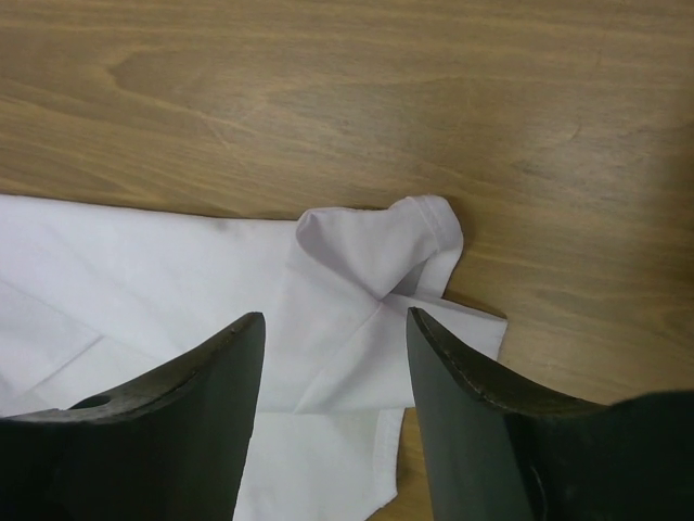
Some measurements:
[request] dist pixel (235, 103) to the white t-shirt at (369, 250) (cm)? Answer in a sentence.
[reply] The white t-shirt at (369, 250) lies at a distance from pixel (235, 103) of about 11.4cm.
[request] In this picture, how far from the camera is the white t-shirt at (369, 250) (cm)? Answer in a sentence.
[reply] The camera is separated from the white t-shirt at (369, 250) by 20.7cm.
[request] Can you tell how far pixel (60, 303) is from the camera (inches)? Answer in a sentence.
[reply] The distance between the lens and pixel (60, 303) is 12.3in.
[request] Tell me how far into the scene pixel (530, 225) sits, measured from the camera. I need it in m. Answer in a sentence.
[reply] The z-distance from the camera to pixel (530, 225) is 0.206m.
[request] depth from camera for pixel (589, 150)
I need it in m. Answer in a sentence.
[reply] Pixel (589, 150) appears at a camera distance of 0.190m.
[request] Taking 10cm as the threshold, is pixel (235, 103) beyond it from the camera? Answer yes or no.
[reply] yes
